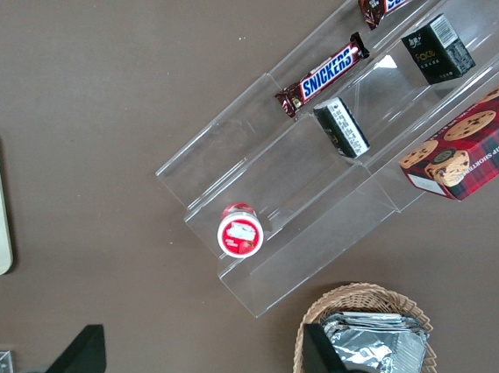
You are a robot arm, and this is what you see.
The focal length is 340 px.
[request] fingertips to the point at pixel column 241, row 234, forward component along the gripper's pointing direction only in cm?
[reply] Around 24.9 centimeters forward.
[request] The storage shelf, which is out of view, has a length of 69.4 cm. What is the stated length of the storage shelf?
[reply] The stated length of the storage shelf is 69.4 cm.
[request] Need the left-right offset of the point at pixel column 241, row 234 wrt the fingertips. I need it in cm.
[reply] 2.6 centimeters right.
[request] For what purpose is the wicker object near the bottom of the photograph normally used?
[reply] Holding or carrying items
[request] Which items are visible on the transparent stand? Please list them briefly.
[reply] Chocolate bars, dark boxes, cookie box, small round container
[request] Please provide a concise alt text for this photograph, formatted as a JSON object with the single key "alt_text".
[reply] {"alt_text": "Overhead view of packaged items on a clear tiered stand, with a wicker basket nearby on a brown surface."}
